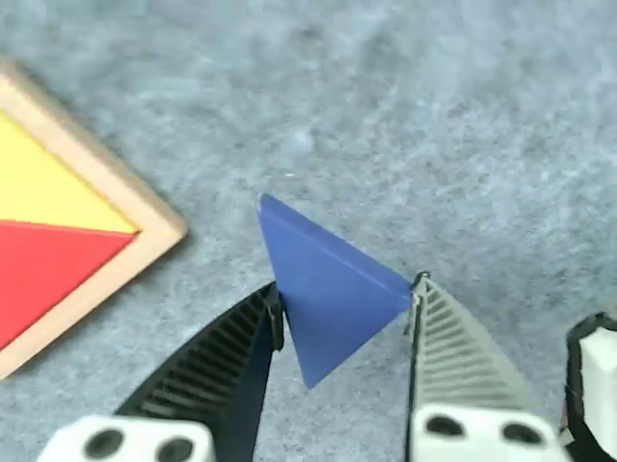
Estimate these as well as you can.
Is pixel (436, 375) nearer than 3.6 cm to the camera or not? No
Is pixel (31, 13) nearer than 23 cm to the camera or not? Yes
Is pixel (366, 192) nearer than 20 cm to the camera or not? Yes
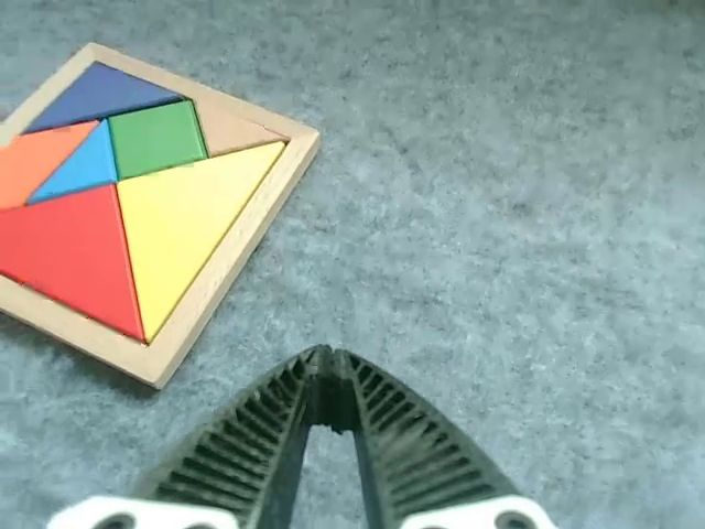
Is pixel (524, 311) nearer than 8 cm to the camera or not? No
Is pixel (120, 366) nearer than 9 cm to the camera or not? No
Is pixel (437, 380) nearer than 42 cm to the camera or not? Yes
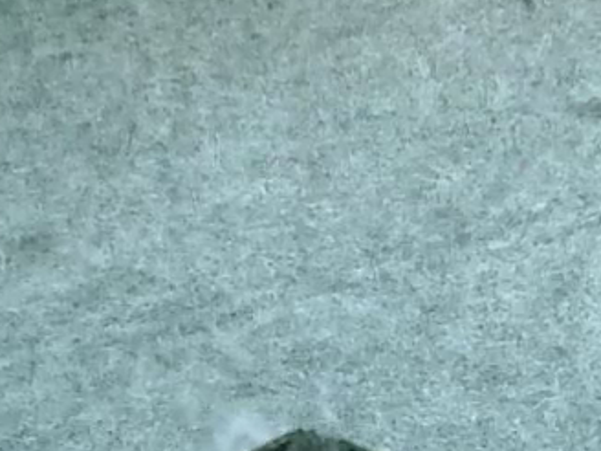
Is pixel (453, 132) nearer than 10 cm to the camera or not? No
Is pixel (246, 224) nearer than 10 cm to the camera or not? No
Is pixel (275, 46) nearer than 20 cm to the camera or not? No
